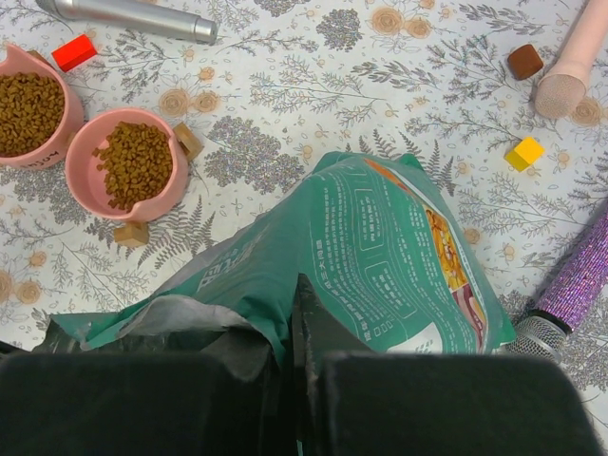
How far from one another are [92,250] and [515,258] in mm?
485

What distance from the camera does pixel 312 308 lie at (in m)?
0.107

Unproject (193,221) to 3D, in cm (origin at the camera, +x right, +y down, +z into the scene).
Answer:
(-13.0, -0.7, 47.9)

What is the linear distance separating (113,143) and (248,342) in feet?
1.461

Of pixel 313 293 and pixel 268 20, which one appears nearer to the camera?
pixel 313 293

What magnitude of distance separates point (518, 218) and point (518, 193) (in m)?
0.029

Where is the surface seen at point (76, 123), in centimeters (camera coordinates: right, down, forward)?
(-26.8, -12.3, 47.5)

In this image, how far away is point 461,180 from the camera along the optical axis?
0.482 meters

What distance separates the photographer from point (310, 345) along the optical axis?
0.081 metres

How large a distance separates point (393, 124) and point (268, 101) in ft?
0.511

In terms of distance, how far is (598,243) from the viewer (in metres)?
0.429

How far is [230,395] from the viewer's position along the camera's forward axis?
3.8 cm

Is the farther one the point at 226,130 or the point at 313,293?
the point at 226,130

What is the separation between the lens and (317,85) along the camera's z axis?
51.1 centimetres

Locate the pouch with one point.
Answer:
(380, 237)

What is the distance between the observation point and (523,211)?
1.550 feet

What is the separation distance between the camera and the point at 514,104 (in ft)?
1.637

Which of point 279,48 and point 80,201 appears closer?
point 80,201
